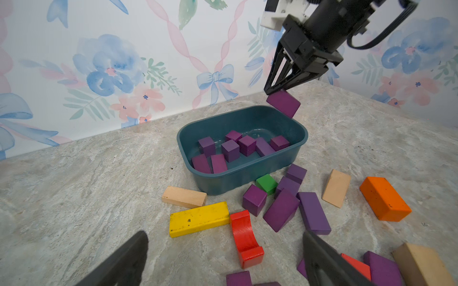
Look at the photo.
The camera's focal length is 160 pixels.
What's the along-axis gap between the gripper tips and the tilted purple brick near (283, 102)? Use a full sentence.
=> The along-axis distance from the fingertips to the tilted purple brick near (283, 102) works out to 225mm.
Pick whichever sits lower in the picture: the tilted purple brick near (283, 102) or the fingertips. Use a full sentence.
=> The fingertips are lower in the picture.
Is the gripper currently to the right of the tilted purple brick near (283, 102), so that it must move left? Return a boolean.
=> false
